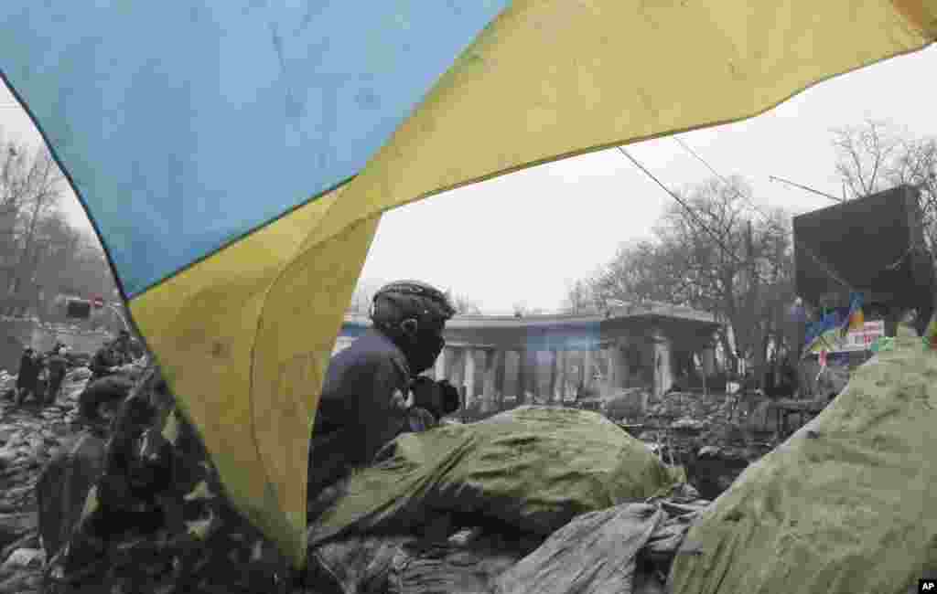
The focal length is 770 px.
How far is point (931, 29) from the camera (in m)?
1.822
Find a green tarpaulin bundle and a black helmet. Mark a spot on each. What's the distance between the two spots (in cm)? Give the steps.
Green tarpaulin bundle: at (500, 474), depth ≈ 210.8 cm
Black helmet: at (410, 303), depth ≈ 279.5 cm
Gap across the image ≈ 55.5 cm
Depth gap = 279.5 − 210.8 = 68.7 cm
Total distance = √(gap across the image² + depth gap²) = √(55.5² + 68.7²) = 88.3 cm
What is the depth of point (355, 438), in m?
2.449
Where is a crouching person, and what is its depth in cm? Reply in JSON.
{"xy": [382, 384], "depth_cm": 249.6}
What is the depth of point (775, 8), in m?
1.755
